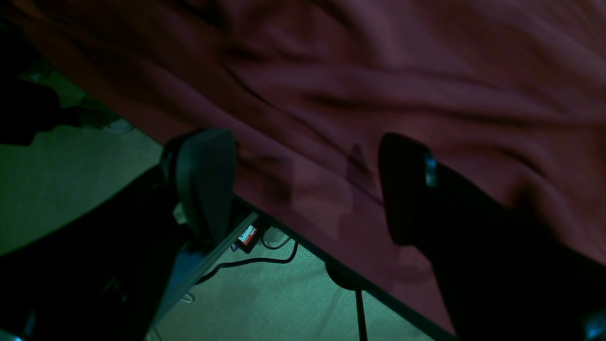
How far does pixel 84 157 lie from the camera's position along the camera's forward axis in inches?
40.88

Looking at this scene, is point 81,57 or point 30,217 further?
point 30,217

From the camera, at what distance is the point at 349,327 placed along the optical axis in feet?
3.316

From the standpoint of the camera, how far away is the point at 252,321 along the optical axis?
106.5cm

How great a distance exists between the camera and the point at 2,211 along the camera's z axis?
1.132m

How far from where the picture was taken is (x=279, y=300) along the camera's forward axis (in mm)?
1034

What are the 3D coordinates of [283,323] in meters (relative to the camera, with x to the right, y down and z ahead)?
(-0.081, 0.616, 1.047)

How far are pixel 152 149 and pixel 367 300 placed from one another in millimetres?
990

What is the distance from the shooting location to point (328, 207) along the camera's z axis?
0.536ft

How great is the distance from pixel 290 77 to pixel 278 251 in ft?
3.013

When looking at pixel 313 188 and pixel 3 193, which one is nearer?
pixel 313 188

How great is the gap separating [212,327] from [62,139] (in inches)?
38.87

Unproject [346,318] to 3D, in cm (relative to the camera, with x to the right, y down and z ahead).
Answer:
(16.7, 57.6, 100.6)

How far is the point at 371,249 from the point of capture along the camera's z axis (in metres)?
0.160

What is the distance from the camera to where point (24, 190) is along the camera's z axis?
3.606ft

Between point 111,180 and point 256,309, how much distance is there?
2.567ft

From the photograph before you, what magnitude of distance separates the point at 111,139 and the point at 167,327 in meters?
0.829

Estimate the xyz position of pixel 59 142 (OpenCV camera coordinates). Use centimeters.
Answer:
(-99.3, -11.4, 104.2)

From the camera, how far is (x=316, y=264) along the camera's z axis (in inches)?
38.67

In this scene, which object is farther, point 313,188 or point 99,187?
point 99,187
